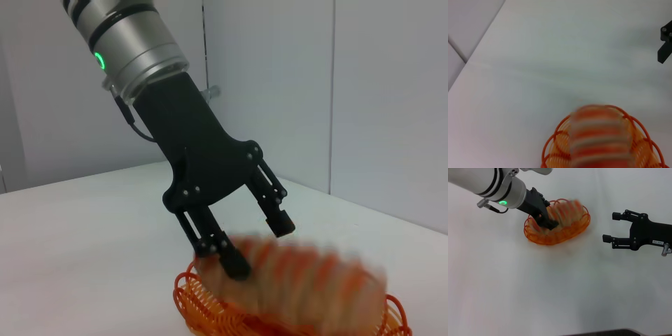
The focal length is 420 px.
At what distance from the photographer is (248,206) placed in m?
0.69

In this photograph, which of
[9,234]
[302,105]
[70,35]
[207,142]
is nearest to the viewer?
[207,142]

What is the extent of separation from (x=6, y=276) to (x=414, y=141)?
1.743ft

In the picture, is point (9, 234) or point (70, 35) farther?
point (70, 35)

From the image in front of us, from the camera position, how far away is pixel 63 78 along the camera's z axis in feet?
2.88

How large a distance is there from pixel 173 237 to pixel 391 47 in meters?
0.38

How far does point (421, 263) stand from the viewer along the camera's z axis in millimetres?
484

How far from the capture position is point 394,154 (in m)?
0.58

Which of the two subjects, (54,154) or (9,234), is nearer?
(9,234)

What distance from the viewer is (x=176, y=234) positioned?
0.59 m

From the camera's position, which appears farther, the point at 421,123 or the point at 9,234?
the point at 9,234

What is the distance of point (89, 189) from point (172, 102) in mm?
597

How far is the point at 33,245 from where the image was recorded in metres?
0.59

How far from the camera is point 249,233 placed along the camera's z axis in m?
0.58

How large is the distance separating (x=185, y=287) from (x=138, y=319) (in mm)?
60

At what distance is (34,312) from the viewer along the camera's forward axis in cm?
43.3

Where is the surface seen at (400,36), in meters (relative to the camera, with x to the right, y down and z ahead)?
(0.217, -0.167, 0.541)

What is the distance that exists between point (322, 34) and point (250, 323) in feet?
1.56

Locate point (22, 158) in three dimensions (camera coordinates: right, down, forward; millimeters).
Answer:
(-428, -21, 890)

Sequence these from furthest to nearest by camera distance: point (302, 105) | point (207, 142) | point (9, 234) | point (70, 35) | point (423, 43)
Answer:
point (70, 35), point (302, 105), point (9, 234), point (423, 43), point (207, 142)

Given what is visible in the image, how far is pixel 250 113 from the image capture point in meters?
0.88

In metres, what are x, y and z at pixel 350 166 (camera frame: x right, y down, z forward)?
(0.188, -0.004, 0.654)

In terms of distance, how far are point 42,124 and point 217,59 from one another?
0.40m
